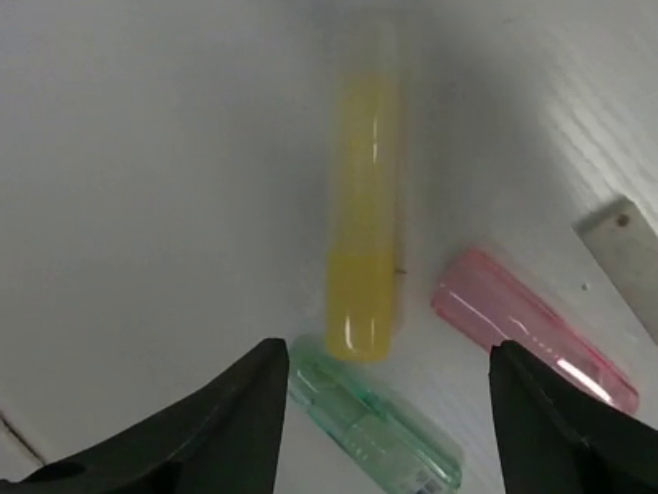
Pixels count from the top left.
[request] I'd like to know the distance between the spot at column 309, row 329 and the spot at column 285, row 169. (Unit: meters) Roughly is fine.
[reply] 0.06 m.
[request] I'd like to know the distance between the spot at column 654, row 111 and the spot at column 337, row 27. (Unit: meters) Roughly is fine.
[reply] 0.11 m.
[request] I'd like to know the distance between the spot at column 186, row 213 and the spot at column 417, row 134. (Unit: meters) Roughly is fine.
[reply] 0.09 m.
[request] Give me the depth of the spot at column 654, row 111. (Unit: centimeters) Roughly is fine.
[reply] 20 cm.
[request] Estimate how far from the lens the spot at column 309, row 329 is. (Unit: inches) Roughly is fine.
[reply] 10 in.
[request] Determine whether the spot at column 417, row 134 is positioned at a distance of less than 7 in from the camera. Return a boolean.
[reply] False
